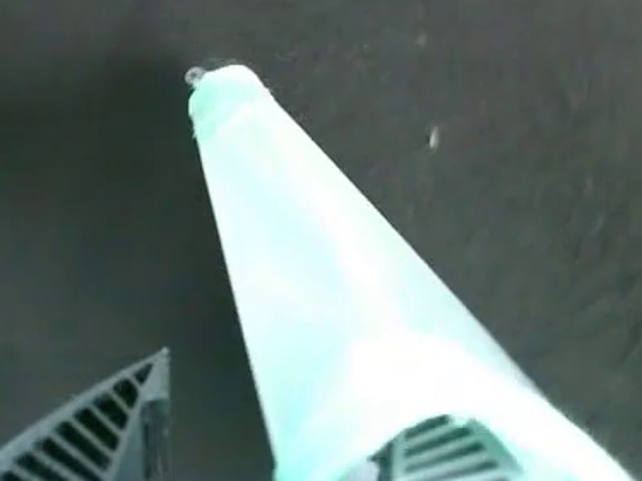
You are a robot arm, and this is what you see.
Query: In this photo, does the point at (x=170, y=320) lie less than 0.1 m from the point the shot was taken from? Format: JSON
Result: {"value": false}
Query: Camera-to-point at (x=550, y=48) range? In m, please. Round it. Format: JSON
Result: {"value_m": 0.31}
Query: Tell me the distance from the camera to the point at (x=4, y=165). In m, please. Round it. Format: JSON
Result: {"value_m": 0.29}
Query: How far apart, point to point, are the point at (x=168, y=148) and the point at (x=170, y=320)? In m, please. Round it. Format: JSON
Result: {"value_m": 0.07}
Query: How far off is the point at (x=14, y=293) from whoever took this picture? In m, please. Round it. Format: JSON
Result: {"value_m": 0.29}
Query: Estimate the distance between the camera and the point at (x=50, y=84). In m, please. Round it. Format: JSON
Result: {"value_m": 0.30}
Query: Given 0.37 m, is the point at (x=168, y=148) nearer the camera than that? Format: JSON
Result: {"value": true}
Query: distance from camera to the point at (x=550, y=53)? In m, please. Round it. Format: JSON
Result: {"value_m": 0.31}
